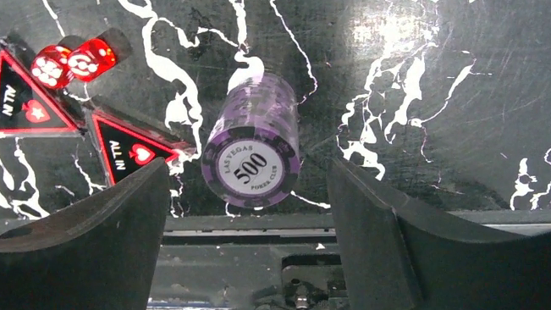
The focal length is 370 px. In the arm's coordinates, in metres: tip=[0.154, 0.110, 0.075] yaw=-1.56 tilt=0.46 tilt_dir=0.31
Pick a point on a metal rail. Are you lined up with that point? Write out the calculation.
Metal rail: pixel (300, 249)
Going straight down, the gripper lands at: (234, 160)
Gap right in the picture ~ 0.032 m
Gap up in the picture ~ -0.113 m
Picture right, in the arm's axes = (cos(yaw), sin(yaw)) = (cos(-1.56), sin(-1.56)) = (0.011, -1.000)
Picture up, in the arm's axes = (-sin(yaw), cos(yaw)) = (1.000, 0.011)
Move = gap right * picture right + gap up * picture up = 0.032 * (0.011, -1.000) + (-0.113) * (1.000, 0.011) = (-0.113, -0.033) m
New position = tip + move = (0.154, 0.110) + (-0.113, -0.033) = (0.041, 0.077) m
Distance to move = sqrt((-0.113)**2 + (-0.033)**2) = 0.118 m
Lined up (within 0.02 m)? 0.118 >= 0.02, so no
